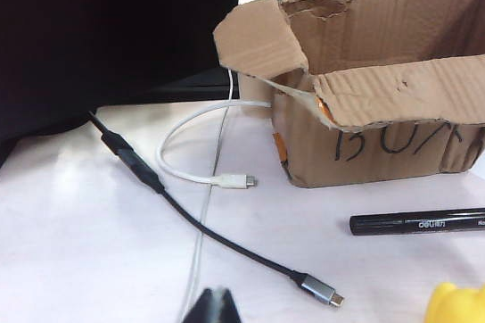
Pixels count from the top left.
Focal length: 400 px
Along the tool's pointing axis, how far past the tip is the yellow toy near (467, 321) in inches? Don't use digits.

three inches

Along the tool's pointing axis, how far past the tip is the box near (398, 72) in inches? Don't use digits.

eight inches

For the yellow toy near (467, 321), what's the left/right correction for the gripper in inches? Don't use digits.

five inches right

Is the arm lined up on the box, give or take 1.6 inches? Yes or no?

no

